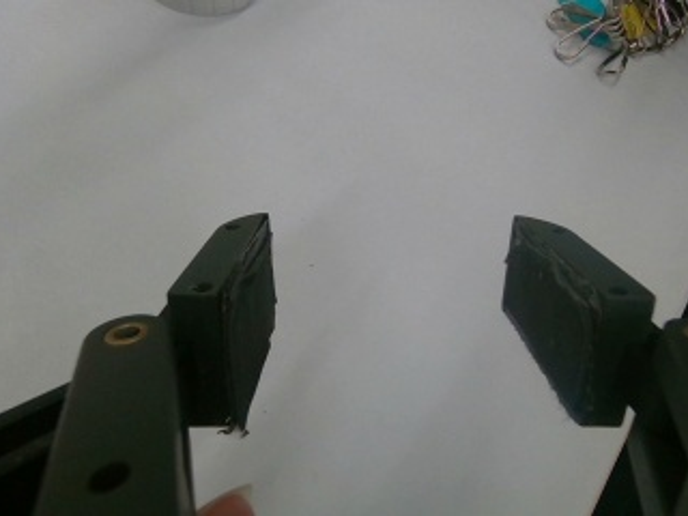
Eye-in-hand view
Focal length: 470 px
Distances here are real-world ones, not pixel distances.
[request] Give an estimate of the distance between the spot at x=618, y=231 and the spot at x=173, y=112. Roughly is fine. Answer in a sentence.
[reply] The distance from the spot at x=618, y=231 to the spot at x=173, y=112 is 21 cm.
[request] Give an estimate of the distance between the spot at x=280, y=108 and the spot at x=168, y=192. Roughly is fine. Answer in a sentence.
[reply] The distance from the spot at x=280, y=108 to the spot at x=168, y=192 is 6 cm.
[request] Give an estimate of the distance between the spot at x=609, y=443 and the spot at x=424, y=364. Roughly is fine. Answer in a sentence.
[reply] The distance from the spot at x=609, y=443 to the spot at x=424, y=364 is 8 cm.
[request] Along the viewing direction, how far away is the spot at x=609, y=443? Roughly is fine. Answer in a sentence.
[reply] Measured from the camera, the spot at x=609, y=443 is 18 cm away.
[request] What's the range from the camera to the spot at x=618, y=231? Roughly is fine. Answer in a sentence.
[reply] The camera is separated from the spot at x=618, y=231 by 22 cm.
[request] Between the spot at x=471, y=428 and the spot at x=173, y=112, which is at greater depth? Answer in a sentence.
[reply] Of the spot at x=471, y=428 and the spot at x=173, y=112, the one sitting further away is the spot at x=173, y=112.
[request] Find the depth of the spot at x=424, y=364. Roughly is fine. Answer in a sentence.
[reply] In this image, the depth of the spot at x=424, y=364 is roughly 18 cm.
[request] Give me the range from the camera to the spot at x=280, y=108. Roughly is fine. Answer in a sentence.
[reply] From the viewpoint of this photo, the spot at x=280, y=108 is 21 cm away.
